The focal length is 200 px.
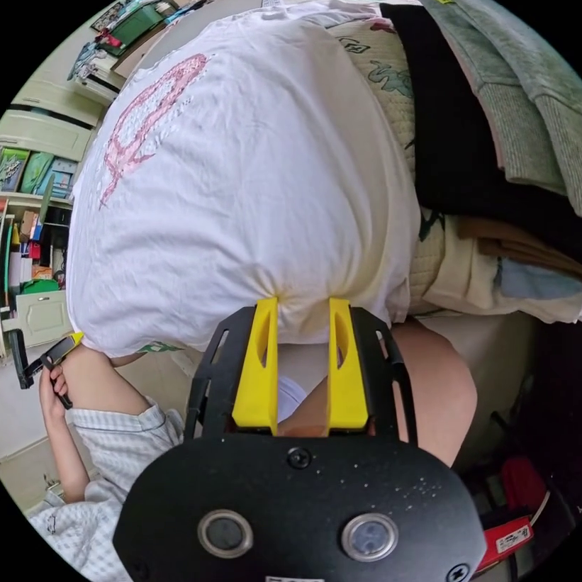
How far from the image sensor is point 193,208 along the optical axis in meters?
0.195

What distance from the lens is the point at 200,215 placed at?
0.633 feet

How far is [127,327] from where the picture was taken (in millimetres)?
255

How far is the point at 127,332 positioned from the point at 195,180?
0.834 ft

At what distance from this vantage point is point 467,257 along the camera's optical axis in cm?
13.9

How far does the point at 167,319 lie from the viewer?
0.715 ft

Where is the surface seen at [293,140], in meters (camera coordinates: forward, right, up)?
(0.168, 0.001, 0.150)

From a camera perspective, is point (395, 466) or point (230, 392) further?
point (230, 392)

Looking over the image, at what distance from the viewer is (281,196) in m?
0.176

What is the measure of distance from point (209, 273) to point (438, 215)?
23.1cm

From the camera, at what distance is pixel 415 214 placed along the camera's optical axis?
139 millimetres

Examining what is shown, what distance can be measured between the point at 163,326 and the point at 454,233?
33.9 centimetres

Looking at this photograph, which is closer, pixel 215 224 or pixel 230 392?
pixel 230 392

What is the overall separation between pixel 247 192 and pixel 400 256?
0.153 meters

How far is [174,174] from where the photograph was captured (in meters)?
0.202

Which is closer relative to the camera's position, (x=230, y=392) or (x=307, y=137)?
(x=230, y=392)

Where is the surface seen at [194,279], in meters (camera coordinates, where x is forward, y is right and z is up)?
(0.200, -0.103, 0.013)

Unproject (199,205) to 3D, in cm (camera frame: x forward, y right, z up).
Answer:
(19.3, -9.9, 9.2)

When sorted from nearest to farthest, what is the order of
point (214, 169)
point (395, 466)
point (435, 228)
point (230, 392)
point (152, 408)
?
1. point (395, 466)
2. point (230, 392)
3. point (435, 228)
4. point (214, 169)
5. point (152, 408)

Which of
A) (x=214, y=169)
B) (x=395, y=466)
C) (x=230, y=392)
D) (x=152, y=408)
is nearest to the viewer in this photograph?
(x=395, y=466)

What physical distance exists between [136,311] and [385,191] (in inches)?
13.01

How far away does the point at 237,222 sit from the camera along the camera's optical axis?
0.185m
